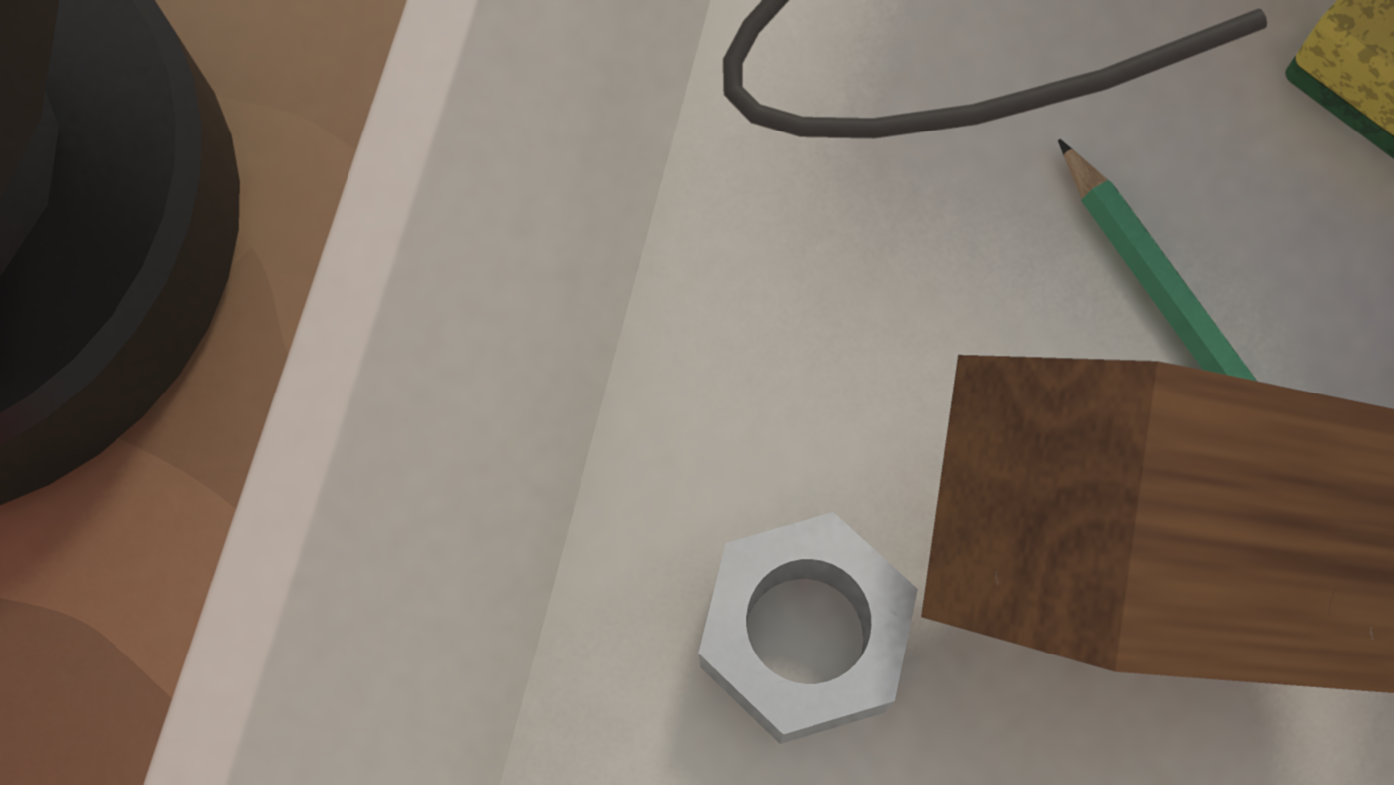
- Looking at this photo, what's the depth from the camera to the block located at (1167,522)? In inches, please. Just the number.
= 10
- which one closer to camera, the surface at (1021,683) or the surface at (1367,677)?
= surface at (1367,677)
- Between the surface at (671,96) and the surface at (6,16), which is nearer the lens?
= surface at (6,16)
